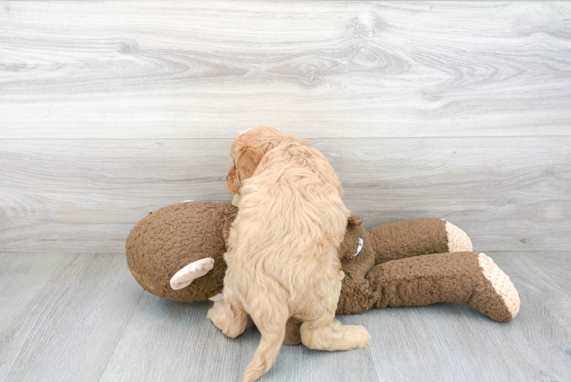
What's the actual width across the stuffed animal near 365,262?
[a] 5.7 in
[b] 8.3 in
[b]

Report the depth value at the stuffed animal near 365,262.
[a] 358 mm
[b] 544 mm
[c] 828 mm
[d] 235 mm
[c]

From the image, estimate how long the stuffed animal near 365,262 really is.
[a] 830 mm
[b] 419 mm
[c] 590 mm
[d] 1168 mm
[c]

